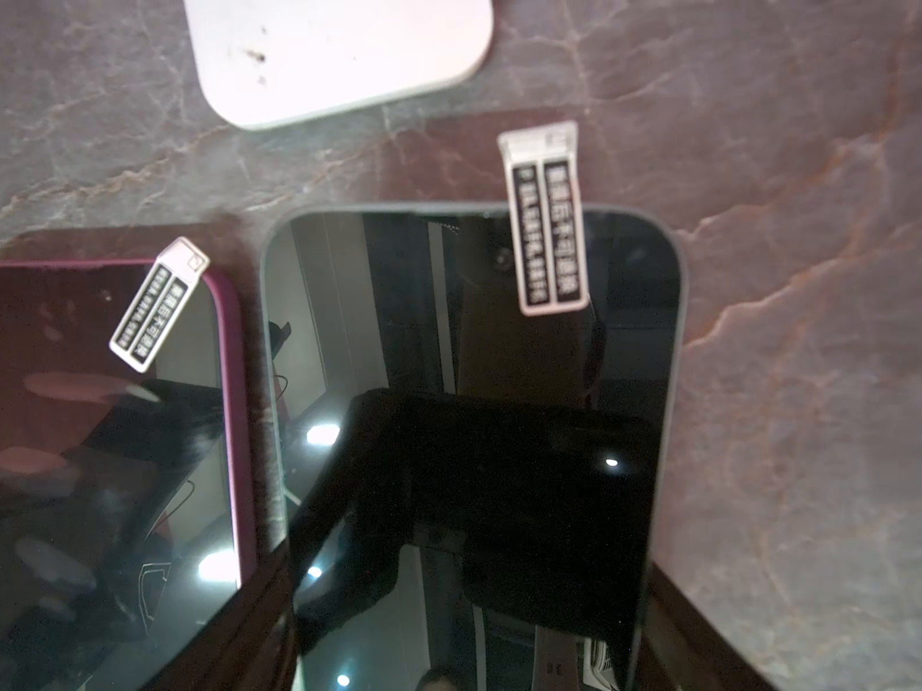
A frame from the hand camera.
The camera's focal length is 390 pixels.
### To get my fingers lined up with the maroon-cased phone @ (81, 419), which way and how far do I move sideways? Report lengths in centimeters.
8.9 cm left.

### how far forward must the claw go to be level with the maroon-cased phone @ (81, 419)
Report lengths in centimeters.
Approximately 1.2 cm.

